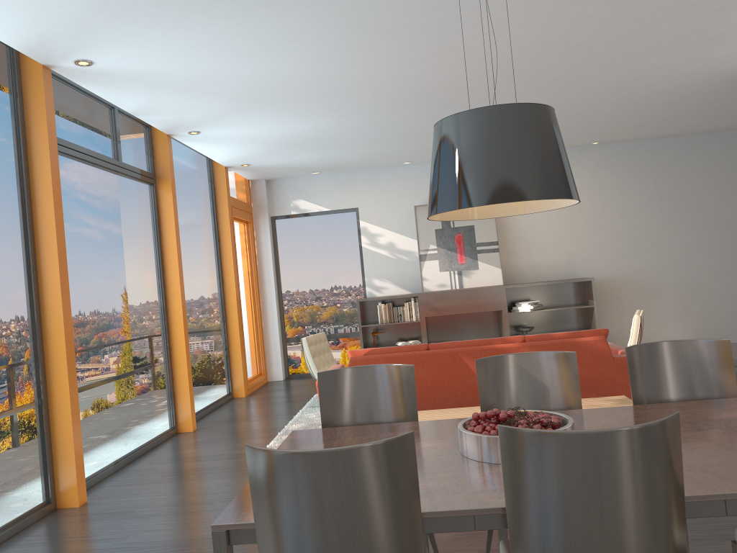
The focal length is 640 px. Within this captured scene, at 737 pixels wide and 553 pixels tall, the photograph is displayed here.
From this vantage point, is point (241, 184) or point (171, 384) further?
point (241, 184)

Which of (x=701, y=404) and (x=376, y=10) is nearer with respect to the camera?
(x=701, y=404)

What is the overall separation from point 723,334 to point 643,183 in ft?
8.32

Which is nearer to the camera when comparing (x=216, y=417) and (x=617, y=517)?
(x=617, y=517)

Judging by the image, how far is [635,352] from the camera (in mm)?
3034

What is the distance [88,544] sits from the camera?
3753 mm

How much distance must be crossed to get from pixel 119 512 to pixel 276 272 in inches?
239

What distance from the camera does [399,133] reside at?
25.3ft

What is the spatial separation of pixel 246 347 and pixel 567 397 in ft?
22.5

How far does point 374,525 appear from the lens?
5.46 ft

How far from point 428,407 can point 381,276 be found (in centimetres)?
494

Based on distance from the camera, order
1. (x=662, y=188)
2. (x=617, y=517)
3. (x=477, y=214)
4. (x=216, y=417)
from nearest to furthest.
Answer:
1. (x=617, y=517)
2. (x=477, y=214)
3. (x=216, y=417)
4. (x=662, y=188)

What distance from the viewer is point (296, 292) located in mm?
10134

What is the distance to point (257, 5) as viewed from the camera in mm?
3935

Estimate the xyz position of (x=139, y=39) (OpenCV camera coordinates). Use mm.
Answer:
(-1530, -1551, 4274)

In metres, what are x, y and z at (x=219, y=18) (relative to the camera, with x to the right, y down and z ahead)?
(-0.95, -1.61, 4.07)

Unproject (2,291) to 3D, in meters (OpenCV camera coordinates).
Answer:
(-2.40, 0.14, 4.19)

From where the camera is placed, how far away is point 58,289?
4517 mm

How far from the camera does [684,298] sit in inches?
376

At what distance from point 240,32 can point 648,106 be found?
208 inches

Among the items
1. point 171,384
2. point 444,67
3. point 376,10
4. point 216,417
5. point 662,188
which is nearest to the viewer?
point 376,10

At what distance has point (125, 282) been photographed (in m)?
5.92

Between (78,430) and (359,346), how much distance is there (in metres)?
5.80
